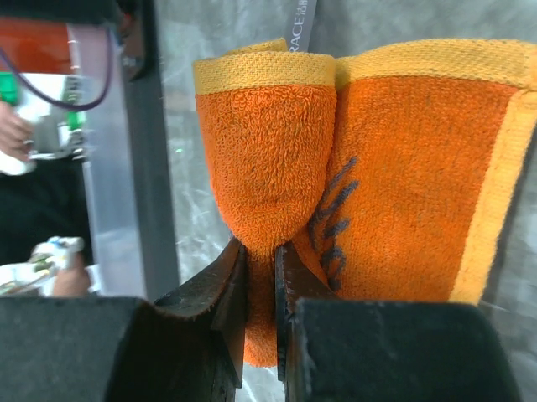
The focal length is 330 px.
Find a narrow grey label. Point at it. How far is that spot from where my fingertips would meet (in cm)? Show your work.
Where the fingertips would meet: at (263, 240), depth ≈ 14.9 cm
Narrow grey label: at (299, 25), depth ≈ 14.2 cm
Ahead = object depth - fingertip depth = 14.2 - 14.9 = -0.7 cm
Right of the fingertips ≈ 1.6 cm
Down from the fingertips ≈ -9.4 cm
Total distance = √(ahead² + right² + down²) = √((-0.7)² + 1.6² + (-9.4)²) = 9.6 cm
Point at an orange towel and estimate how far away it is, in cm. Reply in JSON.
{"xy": [403, 176], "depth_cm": 10.4}
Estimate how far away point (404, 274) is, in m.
0.11
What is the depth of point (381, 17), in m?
0.12
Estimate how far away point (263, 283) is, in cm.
12.2
